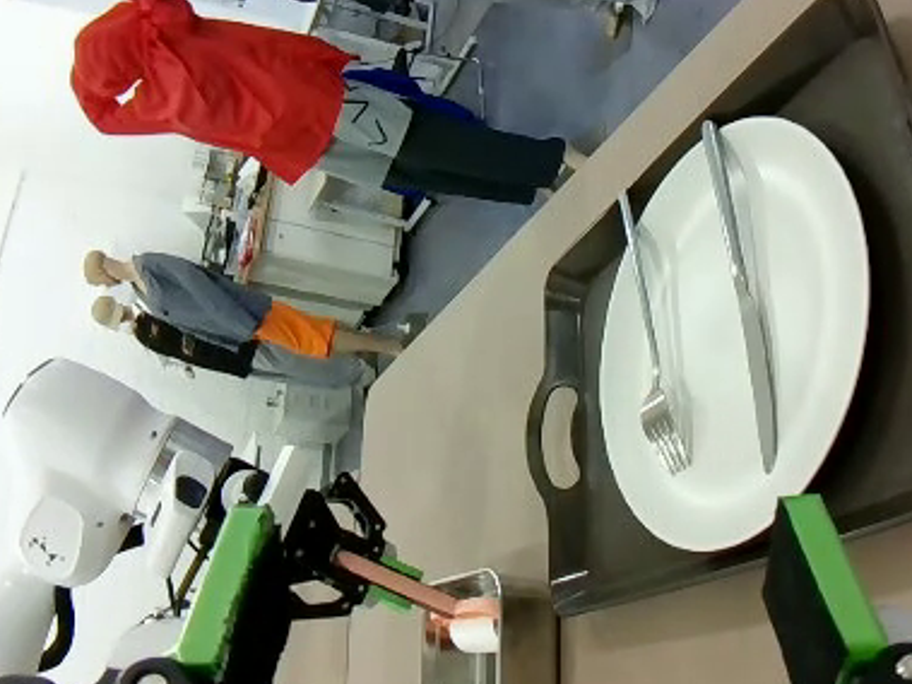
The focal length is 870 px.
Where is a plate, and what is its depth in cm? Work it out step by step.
Pixel: (795, 203)
Endpoints: (687, 546), (781, 121)
Span in pixels = sqrt((781 - 687)^2 + (546 - 121)^2) = 435 px
Actual span: about 25.3 cm
Distance from the camera = focal length * actual span / span in pixels = 870 * 25.3 / 435 = 50.6 cm
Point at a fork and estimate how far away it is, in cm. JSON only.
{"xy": [655, 415], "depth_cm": 54.3}
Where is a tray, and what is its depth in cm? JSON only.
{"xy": [908, 451], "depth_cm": 37.8}
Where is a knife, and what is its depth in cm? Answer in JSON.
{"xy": [751, 326], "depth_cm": 48.3}
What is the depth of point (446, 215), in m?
4.502
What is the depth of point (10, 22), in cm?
403.3
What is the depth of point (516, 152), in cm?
282.7
